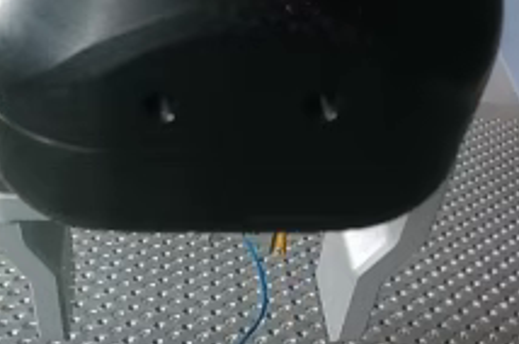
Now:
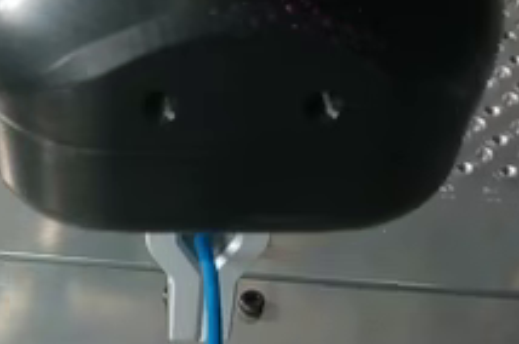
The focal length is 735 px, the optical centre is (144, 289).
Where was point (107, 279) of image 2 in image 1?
out of view
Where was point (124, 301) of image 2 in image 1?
out of view
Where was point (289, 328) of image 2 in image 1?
out of view
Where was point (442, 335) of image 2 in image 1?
out of view
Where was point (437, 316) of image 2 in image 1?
out of view
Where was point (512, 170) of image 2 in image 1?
out of view
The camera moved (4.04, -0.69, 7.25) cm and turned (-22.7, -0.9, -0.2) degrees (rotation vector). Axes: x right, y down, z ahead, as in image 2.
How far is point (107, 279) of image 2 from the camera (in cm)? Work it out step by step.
Same point in image 1: out of view, so can't triangulate
Estimated depth ≈ 30.1 cm
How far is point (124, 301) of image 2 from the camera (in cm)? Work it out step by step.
Same point in image 1: out of view, so can't triangulate
Estimated depth ≈ 29.5 cm
